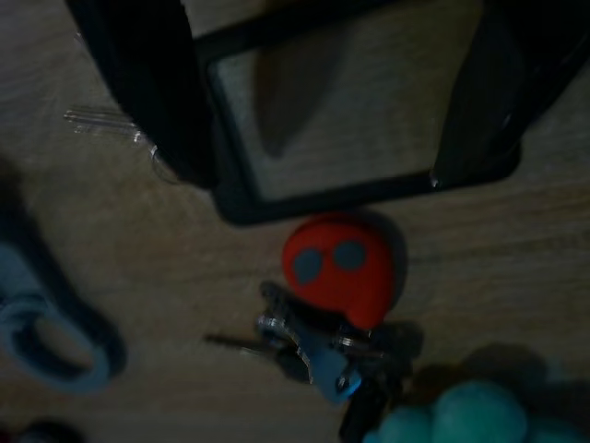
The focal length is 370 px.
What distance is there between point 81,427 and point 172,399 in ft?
0.306

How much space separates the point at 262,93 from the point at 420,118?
0.053m

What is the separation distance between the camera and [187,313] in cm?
17.8

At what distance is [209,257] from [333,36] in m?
0.098

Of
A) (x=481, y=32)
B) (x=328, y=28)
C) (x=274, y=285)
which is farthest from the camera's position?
(x=274, y=285)

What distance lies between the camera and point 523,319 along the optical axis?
0.468 ft

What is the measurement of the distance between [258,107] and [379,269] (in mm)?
70

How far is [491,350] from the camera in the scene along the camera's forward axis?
15.2 cm

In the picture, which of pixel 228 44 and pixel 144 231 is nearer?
pixel 228 44

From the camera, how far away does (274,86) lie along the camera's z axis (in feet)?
0.395

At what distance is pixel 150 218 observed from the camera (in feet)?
0.510

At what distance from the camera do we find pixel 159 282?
6.78 inches

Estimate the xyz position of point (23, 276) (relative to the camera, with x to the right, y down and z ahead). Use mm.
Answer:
(-131, 24, 174)

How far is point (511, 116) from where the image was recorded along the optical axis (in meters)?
0.070

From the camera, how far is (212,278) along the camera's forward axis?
163mm

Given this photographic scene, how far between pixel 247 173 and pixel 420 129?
2.48 inches

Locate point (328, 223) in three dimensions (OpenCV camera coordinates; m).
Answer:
(0.012, -0.001, 0.129)

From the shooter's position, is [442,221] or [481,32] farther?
[442,221]

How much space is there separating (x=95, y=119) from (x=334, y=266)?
106 millimetres

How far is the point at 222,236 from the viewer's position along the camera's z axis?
15.1 centimetres

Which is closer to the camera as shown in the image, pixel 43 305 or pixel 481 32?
pixel 481 32

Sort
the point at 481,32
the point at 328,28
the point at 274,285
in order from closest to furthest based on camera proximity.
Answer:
the point at 481,32 < the point at 328,28 < the point at 274,285

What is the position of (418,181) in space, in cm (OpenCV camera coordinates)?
(4.3, -1.6, 12.5)
